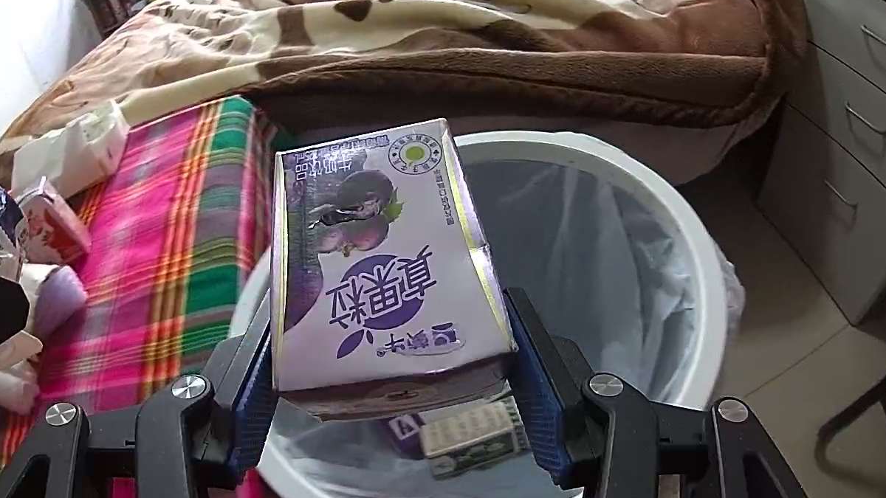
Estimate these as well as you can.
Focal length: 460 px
Camera depth of the purple milk carton at (378, 257) relative to the bin at (688, 212): closer.
In the frame, the purple milk carton at (378, 257) relative to the bin at (688, 212) is on the left.
